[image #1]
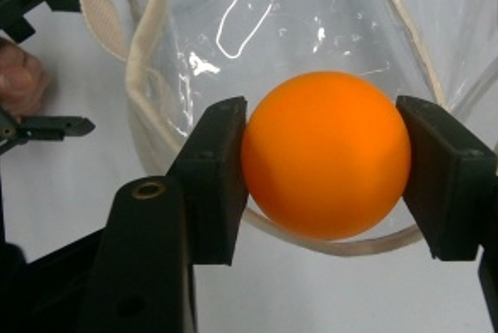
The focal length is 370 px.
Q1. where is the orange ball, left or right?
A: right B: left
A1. A

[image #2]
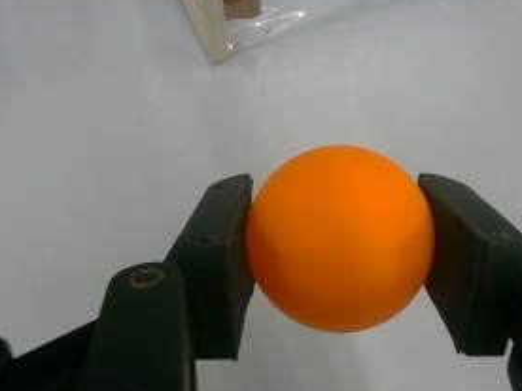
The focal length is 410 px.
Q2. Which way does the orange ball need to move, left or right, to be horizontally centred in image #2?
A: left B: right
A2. A

